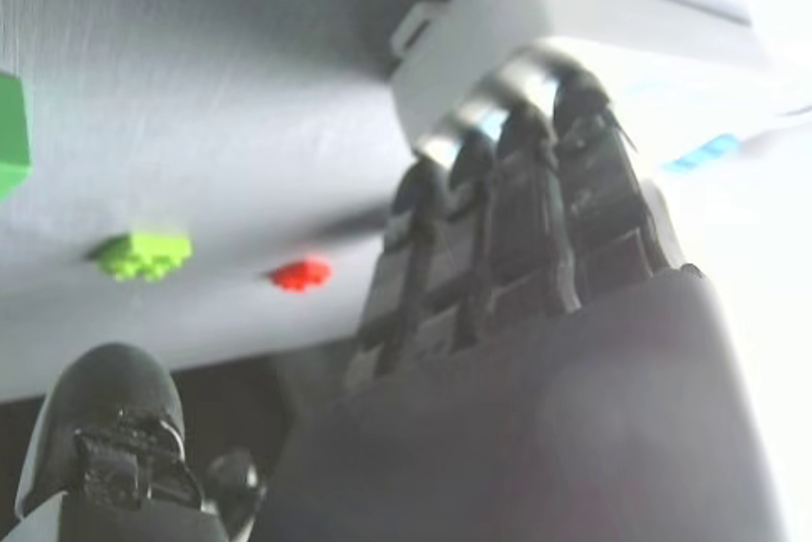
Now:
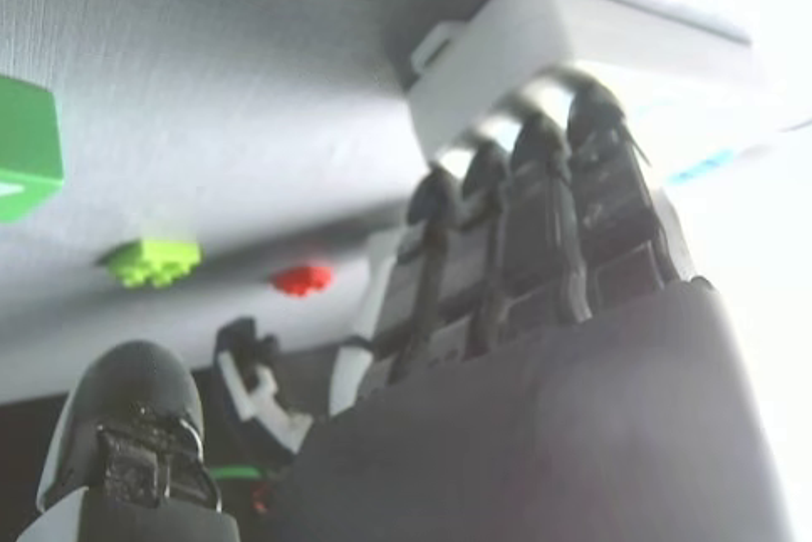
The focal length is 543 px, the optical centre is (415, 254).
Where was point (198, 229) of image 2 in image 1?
[189, 221]
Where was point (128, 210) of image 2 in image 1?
[113, 202]
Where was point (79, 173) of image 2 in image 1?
[58, 164]
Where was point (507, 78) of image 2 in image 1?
[486, 60]
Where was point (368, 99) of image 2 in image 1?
[350, 85]
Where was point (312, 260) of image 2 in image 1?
[310, 254]
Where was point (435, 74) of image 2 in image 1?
[415, 58]
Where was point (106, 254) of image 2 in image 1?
[95, 248]
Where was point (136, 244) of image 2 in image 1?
[125, 237]
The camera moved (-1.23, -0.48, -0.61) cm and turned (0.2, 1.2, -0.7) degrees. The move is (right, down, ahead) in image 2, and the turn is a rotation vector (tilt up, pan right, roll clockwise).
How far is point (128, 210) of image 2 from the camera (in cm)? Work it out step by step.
Same point in image 1: (113, 202)
Lens distortion: small
With the camera's turn undone = (113, 202) rotated by (-0.2, -1.2, 0.7) degrees = (99, 200)
Shift in x = 99 - 128 = -29 px
Pixels from centre = 99 - 415 = -316 px
Depth = (focal length * move right - pixels from centre * move ahead) / shift = (543 * (-1.23) - (-316) * (-0.61)) / (-29) = (-667.89 - 192.76) / (-29) = -860.65 / (-29) = 29.7 cm
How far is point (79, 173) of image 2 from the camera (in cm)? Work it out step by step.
Same point in image 1: (58, 164)
Lens distortion: small
With the camera's turn undone = (58, 164) rotated by (-0.2, -1.2, 0.7) degrees = (43, 160)
Shift in x = 43 - 79 = -36 px
Pixels from centre = 43 - 415 = -372 px
Depth = (focal length * move right - pixels from centre * move ahead) / shift = (543 * (-1.23) - (-372) * (-0.61)) / (-36) = (-667.89 - 226.92) / (-36) = -894.81 / (-36) = 24.9 cm
